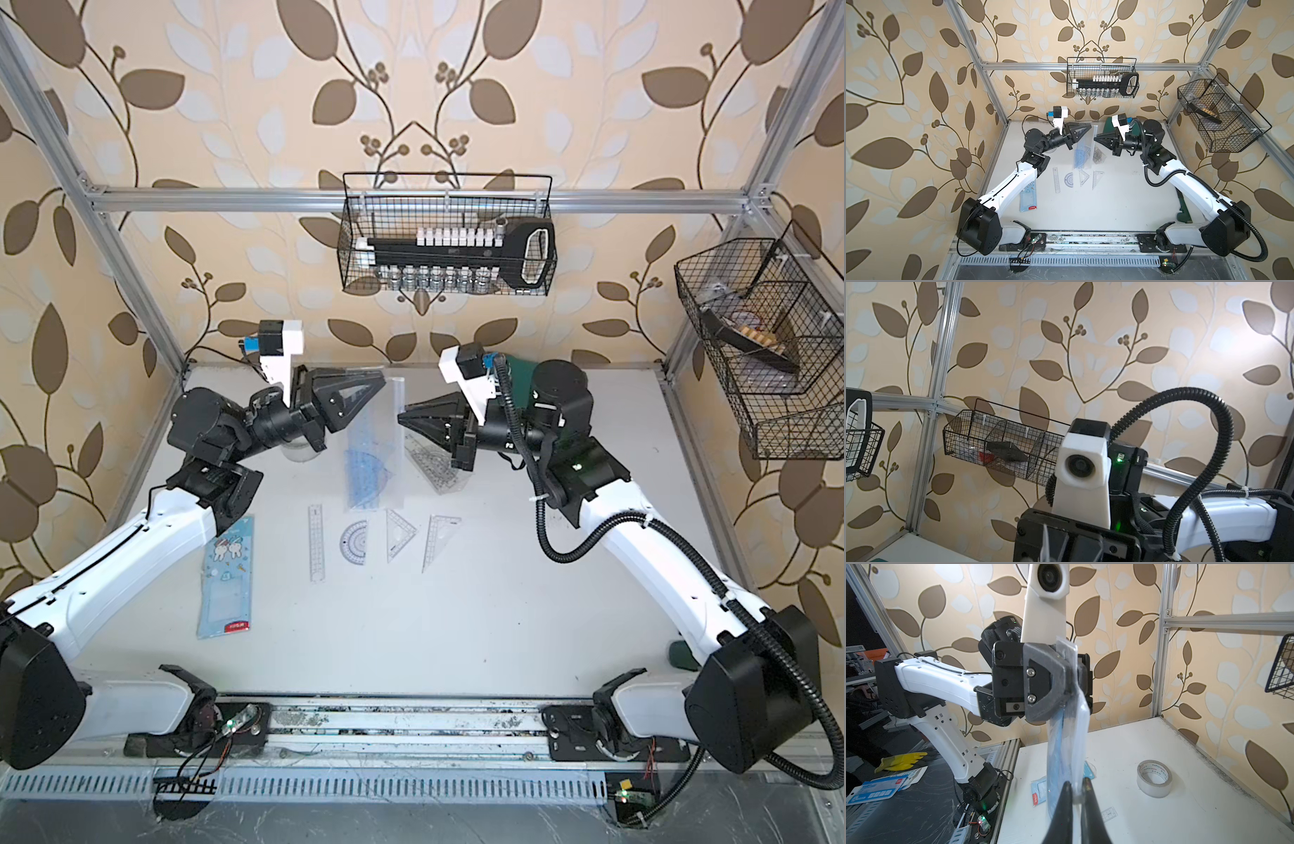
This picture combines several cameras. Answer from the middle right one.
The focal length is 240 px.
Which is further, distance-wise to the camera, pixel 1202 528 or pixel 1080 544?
pixel 1202 528

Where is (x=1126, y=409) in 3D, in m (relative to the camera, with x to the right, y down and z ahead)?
(0.161, -0.031, 0.729)

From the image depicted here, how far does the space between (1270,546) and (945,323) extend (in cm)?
89.5

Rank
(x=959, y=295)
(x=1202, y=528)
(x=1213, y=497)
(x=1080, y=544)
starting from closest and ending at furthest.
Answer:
1. (x=1080, y=544)
2. (x=1202, y=528)
3. (x=1213, y=497)
4. (x=959, y=295)

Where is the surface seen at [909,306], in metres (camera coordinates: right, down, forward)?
(-0.418, -0.281, 0.579)

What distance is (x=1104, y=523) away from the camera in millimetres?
202

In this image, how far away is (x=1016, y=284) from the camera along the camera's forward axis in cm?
72.6

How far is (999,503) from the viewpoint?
76.4 centimetres

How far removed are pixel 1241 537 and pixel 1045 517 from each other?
317 mm

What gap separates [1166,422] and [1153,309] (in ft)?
0.975

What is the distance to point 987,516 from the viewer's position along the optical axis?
76.7cm

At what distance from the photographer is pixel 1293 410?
0.711 metres

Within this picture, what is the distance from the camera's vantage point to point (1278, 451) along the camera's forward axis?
0.716m

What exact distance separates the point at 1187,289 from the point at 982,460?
27.75 inches

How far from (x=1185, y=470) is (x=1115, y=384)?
308mm

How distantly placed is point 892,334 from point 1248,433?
964 mm

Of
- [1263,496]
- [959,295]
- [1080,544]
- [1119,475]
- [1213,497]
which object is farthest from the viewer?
[959,295]

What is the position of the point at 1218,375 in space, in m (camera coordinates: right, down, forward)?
(0.397, -0.115, 0.715)

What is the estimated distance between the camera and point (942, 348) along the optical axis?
72.1 centimetres

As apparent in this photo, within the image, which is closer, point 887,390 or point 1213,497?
point 1213,497

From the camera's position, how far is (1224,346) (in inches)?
27.99

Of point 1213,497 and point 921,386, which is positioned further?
point 921,386

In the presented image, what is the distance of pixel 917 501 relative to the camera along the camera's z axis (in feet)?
2.442
